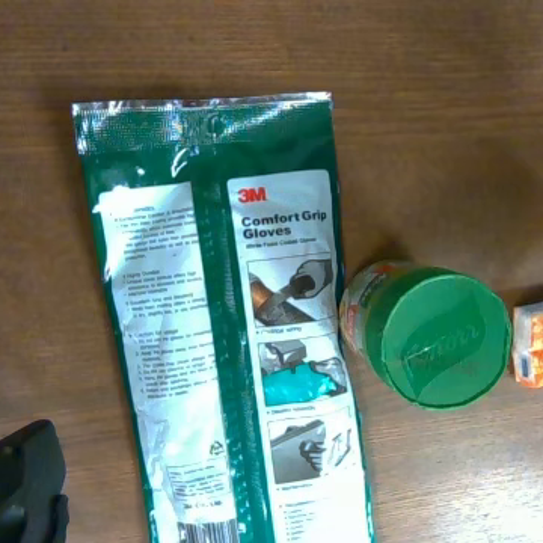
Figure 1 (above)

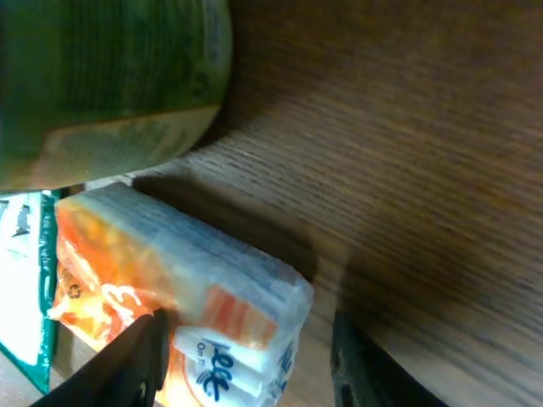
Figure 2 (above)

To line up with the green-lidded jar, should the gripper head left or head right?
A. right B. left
B
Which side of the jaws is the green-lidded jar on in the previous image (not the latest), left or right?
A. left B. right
B
